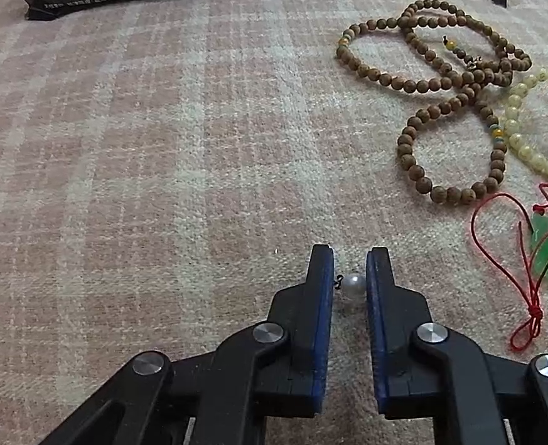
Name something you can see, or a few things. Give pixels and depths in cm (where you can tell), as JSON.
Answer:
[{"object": "green pendant", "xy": [547, 247]}, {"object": "small pearl earring", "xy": [350, 285], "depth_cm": 12.8}]

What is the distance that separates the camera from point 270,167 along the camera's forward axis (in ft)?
0.51

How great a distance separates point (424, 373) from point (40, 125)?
19.4 centimetres

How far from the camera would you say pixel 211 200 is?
14.7 cm

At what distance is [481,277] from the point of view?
5.03 inches

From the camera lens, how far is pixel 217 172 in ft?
0.50

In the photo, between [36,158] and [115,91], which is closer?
[36,158]

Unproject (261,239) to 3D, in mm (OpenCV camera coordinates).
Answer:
(-5, 6, 139)

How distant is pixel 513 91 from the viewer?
180 millimetres

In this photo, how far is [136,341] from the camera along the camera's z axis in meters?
0.12

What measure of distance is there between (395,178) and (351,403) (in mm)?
90

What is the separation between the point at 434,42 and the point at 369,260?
16.0 centimetres

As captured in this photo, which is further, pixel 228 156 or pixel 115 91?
pixel 115 91

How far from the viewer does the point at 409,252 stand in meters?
0.14

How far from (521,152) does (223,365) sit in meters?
0.16

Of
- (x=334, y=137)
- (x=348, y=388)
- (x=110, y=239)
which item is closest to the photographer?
(x=348, y=388)

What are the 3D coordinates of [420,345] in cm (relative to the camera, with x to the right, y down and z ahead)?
(3.0, 2.7, 7.6)

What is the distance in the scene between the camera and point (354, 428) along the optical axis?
0.11 m
